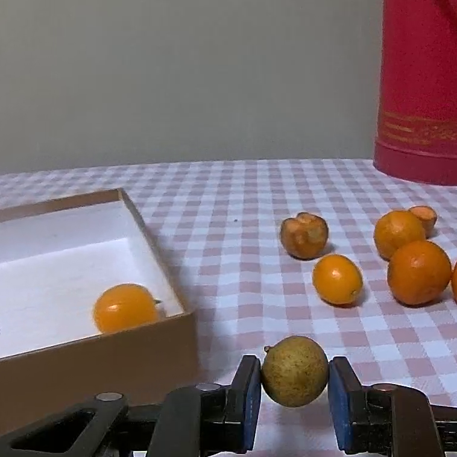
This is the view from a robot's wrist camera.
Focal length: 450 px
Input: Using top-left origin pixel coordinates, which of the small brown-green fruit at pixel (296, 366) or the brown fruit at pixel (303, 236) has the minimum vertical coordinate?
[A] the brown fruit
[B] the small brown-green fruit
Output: A
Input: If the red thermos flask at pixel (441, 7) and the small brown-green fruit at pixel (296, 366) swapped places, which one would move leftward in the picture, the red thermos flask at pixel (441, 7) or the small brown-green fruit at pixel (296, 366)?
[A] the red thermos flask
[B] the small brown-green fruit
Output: A
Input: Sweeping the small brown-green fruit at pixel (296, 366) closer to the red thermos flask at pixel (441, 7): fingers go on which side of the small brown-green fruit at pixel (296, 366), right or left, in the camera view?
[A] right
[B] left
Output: B
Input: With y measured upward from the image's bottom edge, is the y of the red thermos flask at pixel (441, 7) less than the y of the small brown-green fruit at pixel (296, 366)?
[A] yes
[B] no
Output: B
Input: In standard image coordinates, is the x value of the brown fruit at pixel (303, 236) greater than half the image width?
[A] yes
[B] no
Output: A
